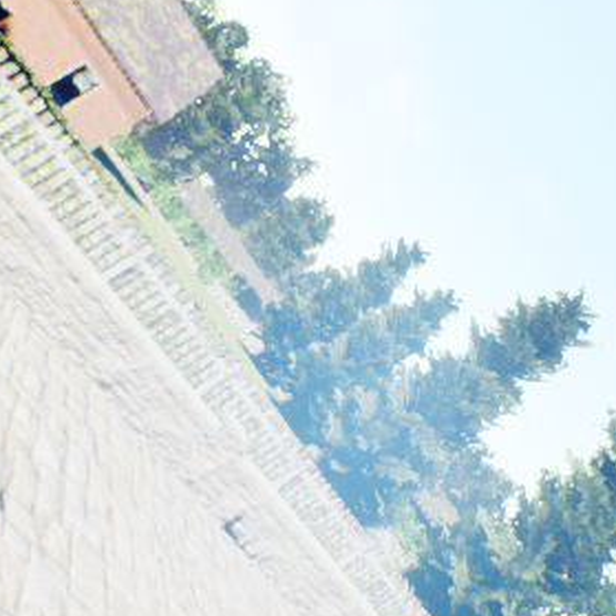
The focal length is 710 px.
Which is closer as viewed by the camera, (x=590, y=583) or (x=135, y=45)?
(x=590, y=583)

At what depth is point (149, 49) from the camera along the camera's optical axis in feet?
118

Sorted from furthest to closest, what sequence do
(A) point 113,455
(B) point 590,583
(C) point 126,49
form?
1. (C) point 126,49
2. (B) point 590,583
3. (A) point 113,455

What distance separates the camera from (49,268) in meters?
8.13

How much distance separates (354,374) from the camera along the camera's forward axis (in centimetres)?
3495

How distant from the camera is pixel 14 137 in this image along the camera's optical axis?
10892mm

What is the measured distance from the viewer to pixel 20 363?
696 cm

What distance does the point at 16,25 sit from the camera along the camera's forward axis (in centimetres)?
3304

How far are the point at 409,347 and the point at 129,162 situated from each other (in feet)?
164

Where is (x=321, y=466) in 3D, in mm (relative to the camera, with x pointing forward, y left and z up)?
(34233, -844, -7919)

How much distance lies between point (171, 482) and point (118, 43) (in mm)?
29796

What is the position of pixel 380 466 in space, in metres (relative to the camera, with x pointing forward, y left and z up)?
(27.08, -2.99, -6.33)

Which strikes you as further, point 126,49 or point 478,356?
point 126,49

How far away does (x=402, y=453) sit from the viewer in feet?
91.7

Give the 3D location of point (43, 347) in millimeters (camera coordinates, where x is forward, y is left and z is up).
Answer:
(7875, 2712, -470)

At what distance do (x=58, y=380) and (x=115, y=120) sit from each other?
29486 millimetres

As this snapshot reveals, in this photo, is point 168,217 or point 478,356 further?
point 168,217

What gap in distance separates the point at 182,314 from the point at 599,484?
42.7ft

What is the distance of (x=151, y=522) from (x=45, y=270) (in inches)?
117

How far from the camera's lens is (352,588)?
1043 centimetres

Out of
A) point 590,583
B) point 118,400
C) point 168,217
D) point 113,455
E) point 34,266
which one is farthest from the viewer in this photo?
point 168,217

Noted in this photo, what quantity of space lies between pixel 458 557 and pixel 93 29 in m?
27.2

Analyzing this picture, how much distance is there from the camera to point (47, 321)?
27.1 feet
